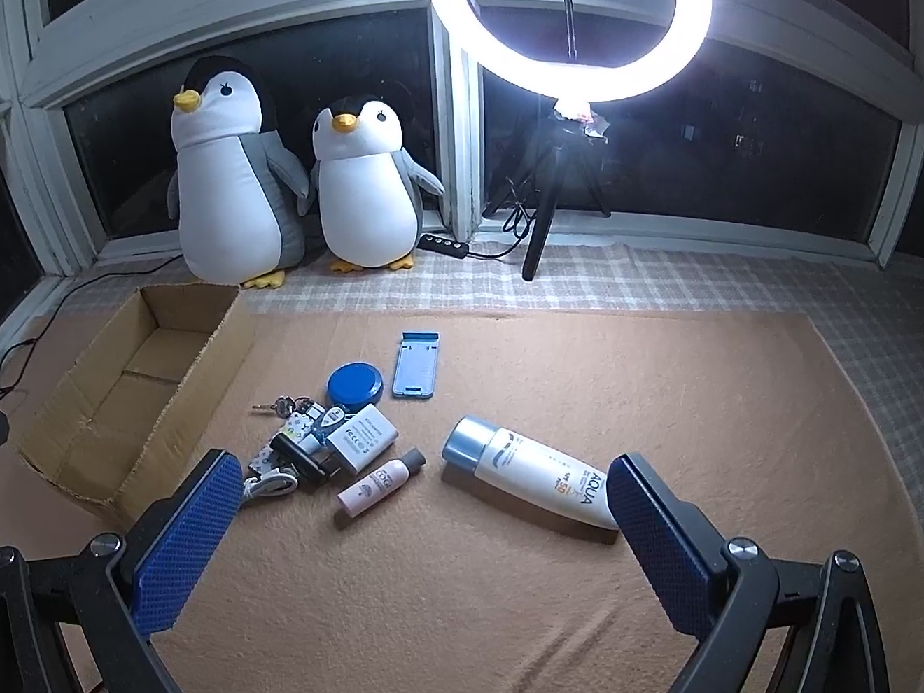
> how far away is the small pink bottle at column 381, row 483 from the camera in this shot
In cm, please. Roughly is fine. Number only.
29
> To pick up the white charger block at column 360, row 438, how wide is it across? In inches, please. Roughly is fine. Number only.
2
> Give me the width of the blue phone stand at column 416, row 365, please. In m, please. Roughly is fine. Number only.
0.04
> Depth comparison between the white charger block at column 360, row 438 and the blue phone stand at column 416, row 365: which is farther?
blue phone stand
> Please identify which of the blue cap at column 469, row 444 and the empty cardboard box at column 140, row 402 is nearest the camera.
blue cap
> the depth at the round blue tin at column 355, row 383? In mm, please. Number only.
377
